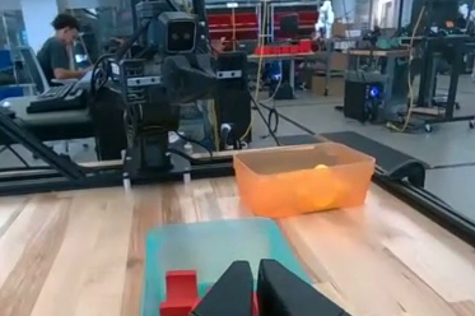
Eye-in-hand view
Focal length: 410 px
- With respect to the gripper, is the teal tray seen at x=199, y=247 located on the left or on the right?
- left
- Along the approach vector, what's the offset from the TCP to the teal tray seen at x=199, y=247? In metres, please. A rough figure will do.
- 0.28 metres
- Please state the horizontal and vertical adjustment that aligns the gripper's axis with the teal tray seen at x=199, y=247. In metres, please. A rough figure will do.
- left: 0.03 metres and down: 0.13 metres
